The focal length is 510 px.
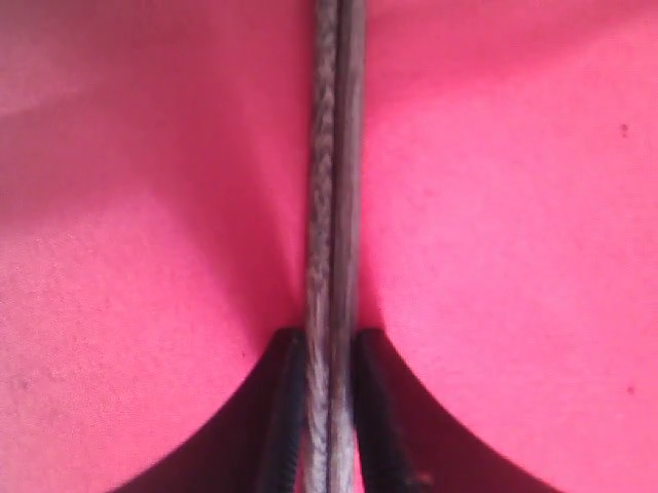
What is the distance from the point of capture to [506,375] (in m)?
0.118

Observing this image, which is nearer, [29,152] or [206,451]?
[206,451]

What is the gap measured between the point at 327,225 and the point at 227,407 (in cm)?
4.2

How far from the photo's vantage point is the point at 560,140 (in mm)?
106

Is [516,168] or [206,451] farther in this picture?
[516,168]

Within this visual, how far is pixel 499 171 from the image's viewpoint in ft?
0.352

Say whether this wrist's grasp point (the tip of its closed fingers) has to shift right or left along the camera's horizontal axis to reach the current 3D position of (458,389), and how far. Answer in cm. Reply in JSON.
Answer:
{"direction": "right", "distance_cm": 2.9}

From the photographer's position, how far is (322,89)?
10.3 cm

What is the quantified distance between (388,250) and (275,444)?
0.052 metres

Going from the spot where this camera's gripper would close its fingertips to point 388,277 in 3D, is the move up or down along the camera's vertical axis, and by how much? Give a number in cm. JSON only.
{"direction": "up", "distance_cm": 2.2}

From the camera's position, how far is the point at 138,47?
10.3cm

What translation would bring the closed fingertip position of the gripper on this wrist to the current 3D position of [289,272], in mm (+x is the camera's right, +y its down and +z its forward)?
(-10, -24, -7)

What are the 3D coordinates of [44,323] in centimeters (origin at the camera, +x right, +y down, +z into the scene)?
(-6.4, 2.2, 11.7)

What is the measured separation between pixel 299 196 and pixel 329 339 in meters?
0.033

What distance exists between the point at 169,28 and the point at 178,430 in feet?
0.299

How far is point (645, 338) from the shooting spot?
114mm

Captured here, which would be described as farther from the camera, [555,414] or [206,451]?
[555,414]

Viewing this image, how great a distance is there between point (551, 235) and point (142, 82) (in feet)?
0.302

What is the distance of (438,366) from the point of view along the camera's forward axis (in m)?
0.118

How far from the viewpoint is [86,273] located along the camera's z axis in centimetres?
11.4

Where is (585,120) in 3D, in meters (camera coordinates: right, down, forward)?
(0.053, -0.022, 0.105)

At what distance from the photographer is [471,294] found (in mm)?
114

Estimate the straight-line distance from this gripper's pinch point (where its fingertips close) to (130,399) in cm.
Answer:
4.9

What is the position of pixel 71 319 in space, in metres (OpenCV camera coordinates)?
(-0.058, 0.021, 0.116)

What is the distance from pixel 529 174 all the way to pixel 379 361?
0.050 meters
